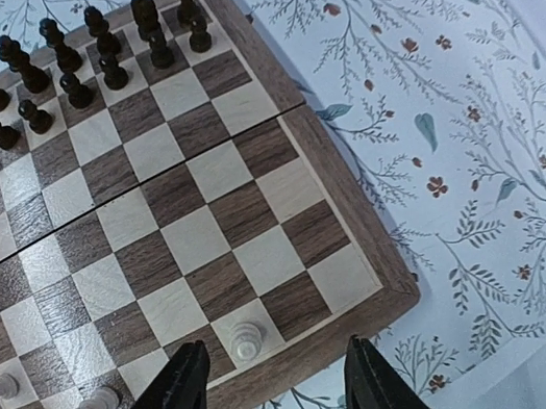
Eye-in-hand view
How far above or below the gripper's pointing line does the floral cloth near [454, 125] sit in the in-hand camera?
Just 1.3 cm up.

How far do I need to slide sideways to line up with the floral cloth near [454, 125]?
14.8 cm right, approximately.

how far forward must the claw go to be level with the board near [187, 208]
The board near [187, 208] is 10.8 cm ahead.

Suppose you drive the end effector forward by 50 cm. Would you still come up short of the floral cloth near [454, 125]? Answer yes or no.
no

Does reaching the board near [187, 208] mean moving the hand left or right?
I'm going with left.

